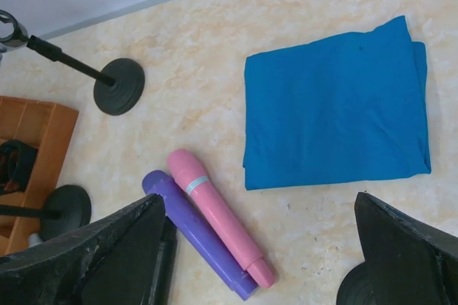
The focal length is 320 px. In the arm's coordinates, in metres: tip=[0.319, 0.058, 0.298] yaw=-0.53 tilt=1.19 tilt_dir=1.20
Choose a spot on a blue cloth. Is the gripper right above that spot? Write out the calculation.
Blue cloth: pixel (336, 111)
Where the gripper would land: (345, 231)
Offset right in the picture ≈ 0.002 m
Offset up in the picture ≈ 0.154 m
Picture right, in the arm's axes = (cos(yaw), sin(yaw)) = (cos(-0.53), sin(-0.53)) = (0.863, -0.506)
Picture up, in the arm's axes = (-sin(yaw), cos(yaw)) = (0.506, 0.863)
Move = offset right * picture right + offset up * picture up = 0.002 * (0.863, -0.506) + 0.154 * (0.506, 0.863) = (0.080, 0.132) m
Goal = tip + move = (0.319, 0.058) + (0.080, 0.132) = (0.399, 0.190) m
Length of the move = sqrt(0.080^2 + 0.132^2) = 0.154 m
Lined up (within 0.02 m)? 0.154 >= 0.02, so no
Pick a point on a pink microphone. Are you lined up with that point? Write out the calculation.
Pink microphone: pixel (188, 170)
Where the gripper would land: (345, 231)
Offset right in the picture ≈ -0.210 m
Offset up in the picture ≈ 0.086 m
Picture right, in the arm's axes = (cos(yaw), sin(yaw)) = (cos(-0.53), sin(-0.53)) = (0.863, -0.506)
Picture up, in the arm's axes = (-sin(yaw), cos(yaw)) = (0.506, 0.863)
Move = offset right * picture right + offset up * picture up = -0.210 * (0.863, -0.506) + 0.086 * (0.506, 0.863) = (-0.138, 0.180) m
Goal = tip + move = (0.319, 0.058) + (-0.138, 0.180) = (0.181, 0.238) m
Length of the move = sqrt((-0.138)^2 + 0.180^2) = 0.227 m
Lined up (within 0.02 m)? 0.227 >= 0.02, so no
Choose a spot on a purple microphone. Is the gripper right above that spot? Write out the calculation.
Purple microphone: pixel (160, 184)
Where the gripper would land: (345, 231)
Offset right in the picture ≈ -0.255 m
Offset up in the picture ≈ 0.067 m
Picture right, in the arm's axes = (cos(yaw), sin(yaw)) = (cos(-0.53), sin(-0.53)) = (0.863, -0.506)
Picture up, in the arm's axes = (-sin(yaw), cos(yaw)) = (0.506, 0.863)
Move = offset right * picture right + offset up * picture up = -0.255 * (0.863, -0.506) + 0.067 * (0.506, 0.863) = (-0.186, 0.187) m
Goal = tip + move = (0.319, 0.058) + (-0.186, 0.187) = (0.133, 0.245) m
Length of the move = sqrt((-0.186)^2 + 0.187^2) = 0.264 m
Lined up (within 0.02 m)? 0.264 >= 0.02, so no
